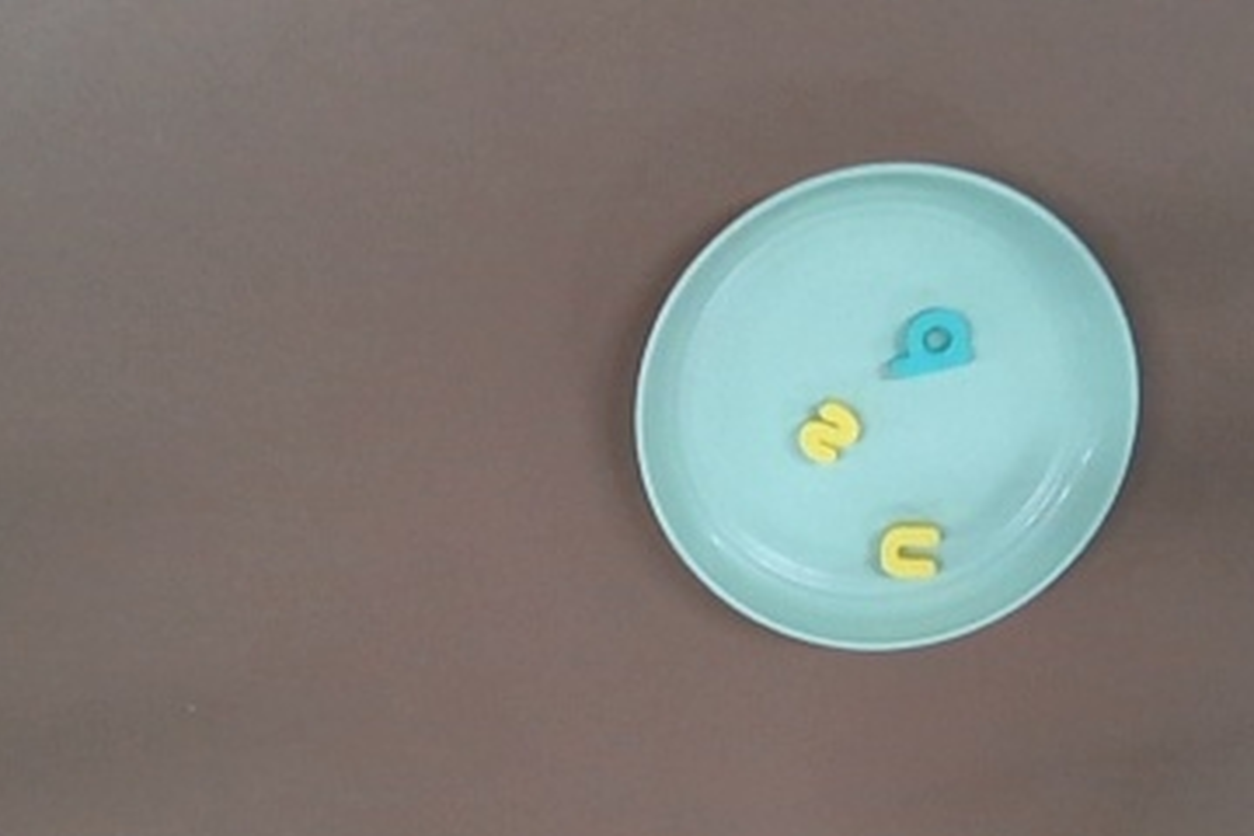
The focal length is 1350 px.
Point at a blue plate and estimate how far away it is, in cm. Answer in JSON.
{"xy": [886, 398], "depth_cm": 55.0}
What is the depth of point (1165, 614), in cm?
59.1
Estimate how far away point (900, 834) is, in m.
0.632
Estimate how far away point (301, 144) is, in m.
0.513
